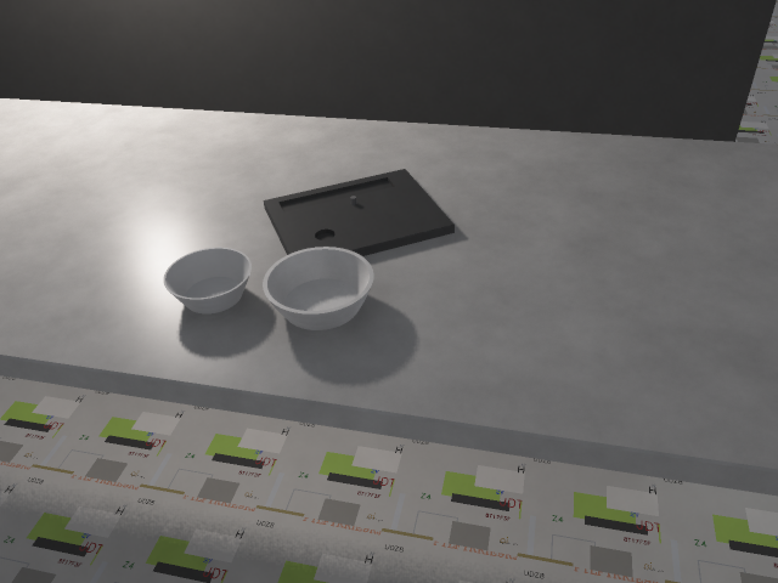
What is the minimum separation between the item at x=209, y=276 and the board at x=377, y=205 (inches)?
1.9 in
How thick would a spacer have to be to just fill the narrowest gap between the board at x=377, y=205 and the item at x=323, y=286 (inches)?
0.6 in
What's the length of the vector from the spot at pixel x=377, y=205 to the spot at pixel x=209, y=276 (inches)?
8.3 in
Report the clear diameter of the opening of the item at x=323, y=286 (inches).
3.9 in
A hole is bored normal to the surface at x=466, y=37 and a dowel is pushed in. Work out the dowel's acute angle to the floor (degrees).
0°
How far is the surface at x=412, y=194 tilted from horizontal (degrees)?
0°
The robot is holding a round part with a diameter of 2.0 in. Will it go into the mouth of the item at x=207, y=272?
yes
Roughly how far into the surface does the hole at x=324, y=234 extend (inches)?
0.2 in
